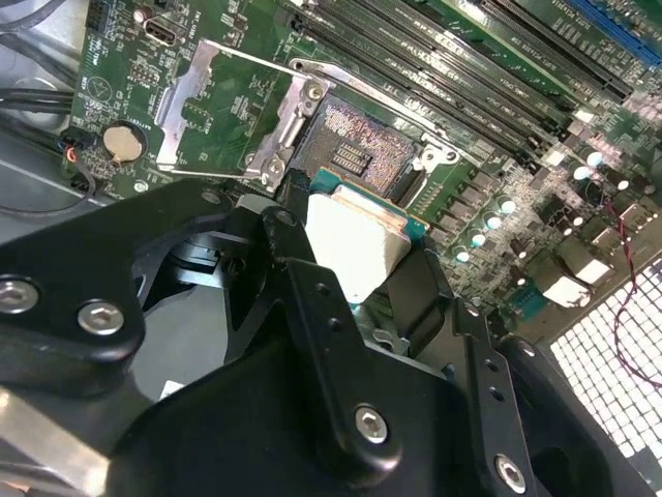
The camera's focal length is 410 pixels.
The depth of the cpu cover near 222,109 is 21.3 cm.
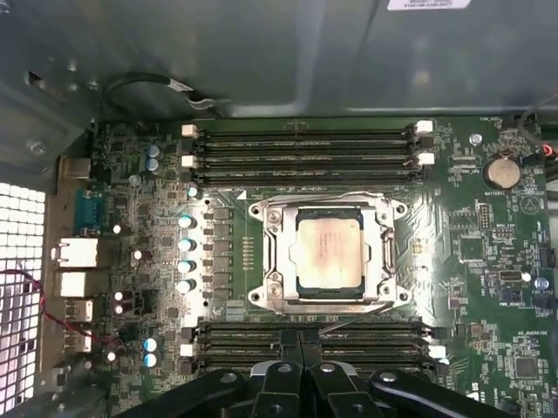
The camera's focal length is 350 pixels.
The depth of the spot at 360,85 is 19.3 cm.
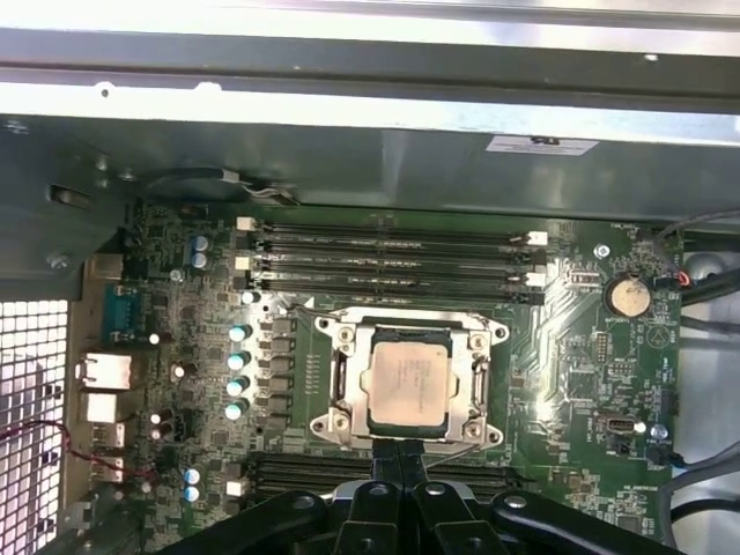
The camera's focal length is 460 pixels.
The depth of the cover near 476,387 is 23.9 cm.
